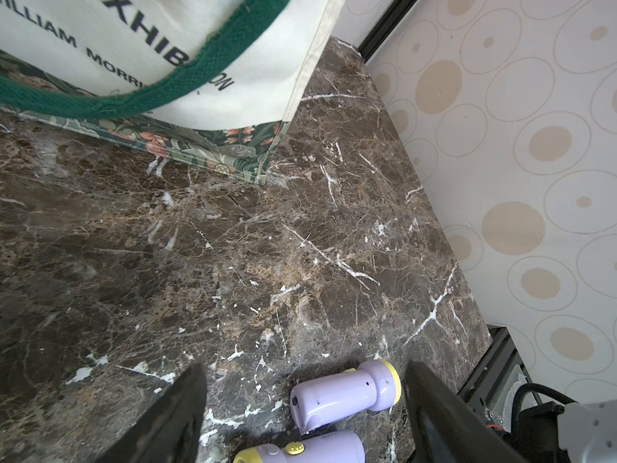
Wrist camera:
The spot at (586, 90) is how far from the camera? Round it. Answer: About 44 centimetres
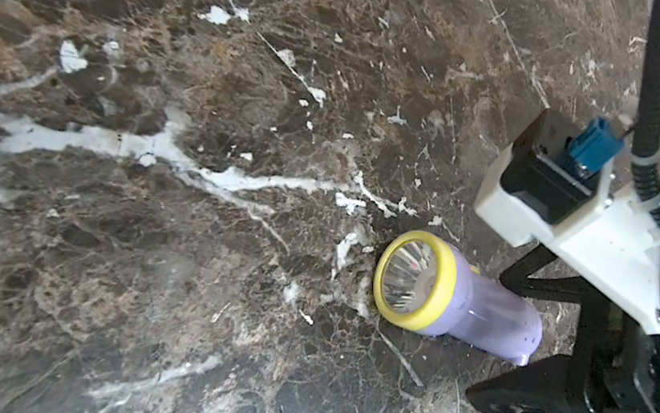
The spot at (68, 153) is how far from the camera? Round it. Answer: About 20 centimetres
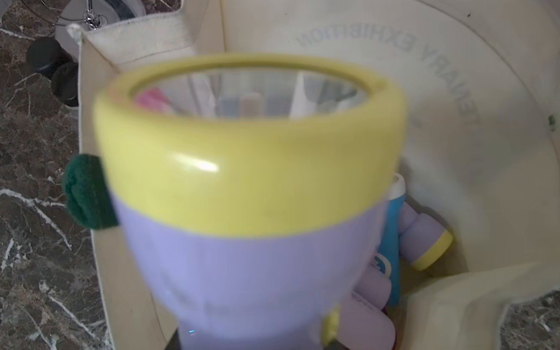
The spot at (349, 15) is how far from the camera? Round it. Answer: About 21 centimetres
